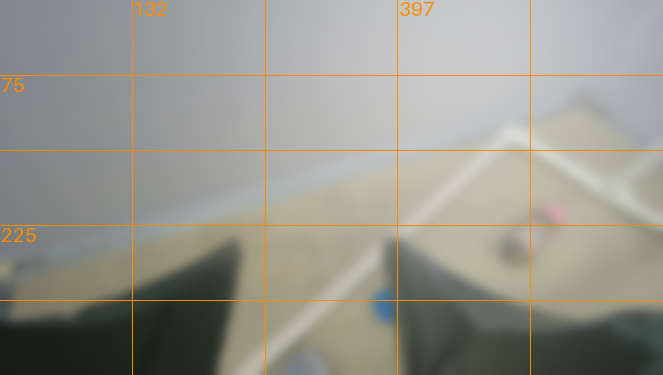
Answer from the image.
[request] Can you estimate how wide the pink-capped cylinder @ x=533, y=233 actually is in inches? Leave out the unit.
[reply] 1.4
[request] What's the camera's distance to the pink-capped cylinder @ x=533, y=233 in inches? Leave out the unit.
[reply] 19.5
